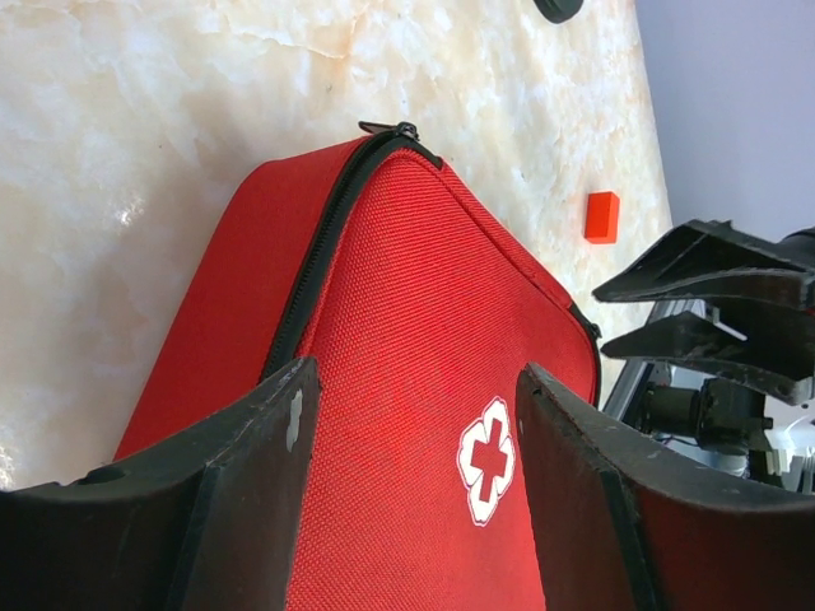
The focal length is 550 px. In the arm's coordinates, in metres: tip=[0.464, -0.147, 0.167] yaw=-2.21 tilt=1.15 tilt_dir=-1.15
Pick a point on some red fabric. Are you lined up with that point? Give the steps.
Red fabric: at (442, 308)
Where the gripper would land, going straight down: (174, 359)
Error right in the picture ≈ 0.073 m
Error up in the picture ≈ 0.022 m
Picture right, in the arm's axes = (cos(yaw), sin(yaw)) = (cos(-2.21), sin(-2.21)) = (-0.597, -0.803)
Picture up, in the arm's axes = (-sin(yaw), cos(yaw)) = (0.803, -0.597)
Move = error right × picture right + error up × picture up = 0.073 × (-0.597, -0.803) + 0.022 × (0.803, -0.597) = (-0.026, -0.072) m
New position = tip + move = (0.464, -0.147) + (-0.026, -0.072) = (0.438, -0.219) m
Distance to move = √((-0.026)² + (-0.072)²) = 0.077 m
Lined up (within 0.02 m)? 0.077 ≥ 0.02, so no
